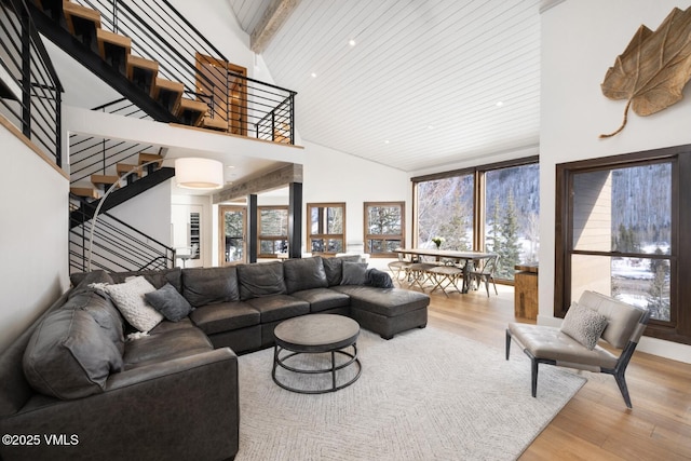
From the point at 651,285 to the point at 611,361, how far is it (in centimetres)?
154

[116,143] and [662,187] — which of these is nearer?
[662,187]

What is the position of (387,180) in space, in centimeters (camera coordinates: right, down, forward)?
(116, -139, 831)

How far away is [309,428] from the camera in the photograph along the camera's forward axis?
1.88 metres

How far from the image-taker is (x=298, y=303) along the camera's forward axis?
11.0 feet

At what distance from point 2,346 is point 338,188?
7.00m

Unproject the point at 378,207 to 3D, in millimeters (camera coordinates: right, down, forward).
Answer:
(924, -637, 8359)

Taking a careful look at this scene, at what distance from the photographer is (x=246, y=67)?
6.19 m

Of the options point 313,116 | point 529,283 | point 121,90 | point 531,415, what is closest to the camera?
point 531,415

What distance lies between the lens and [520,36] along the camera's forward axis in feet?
12.0

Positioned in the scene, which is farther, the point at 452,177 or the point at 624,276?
the point at 452,177

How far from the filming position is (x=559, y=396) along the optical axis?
7.27 feet

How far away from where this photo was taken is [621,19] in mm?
2979

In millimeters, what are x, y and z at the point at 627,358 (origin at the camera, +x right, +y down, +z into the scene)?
(1948, 887, 2055)

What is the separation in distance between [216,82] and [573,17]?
243 inches

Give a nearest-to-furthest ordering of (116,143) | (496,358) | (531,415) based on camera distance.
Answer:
(531,415), (496,358), (116,143)

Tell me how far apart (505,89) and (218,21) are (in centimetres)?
541

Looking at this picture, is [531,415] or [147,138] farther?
[147,138]

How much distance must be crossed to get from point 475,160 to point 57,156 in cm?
711

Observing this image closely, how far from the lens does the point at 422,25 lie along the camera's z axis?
12.6ft

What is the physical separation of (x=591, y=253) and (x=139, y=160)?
6.22 metres

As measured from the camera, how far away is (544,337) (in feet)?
7.91

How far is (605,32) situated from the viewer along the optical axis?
3094mm
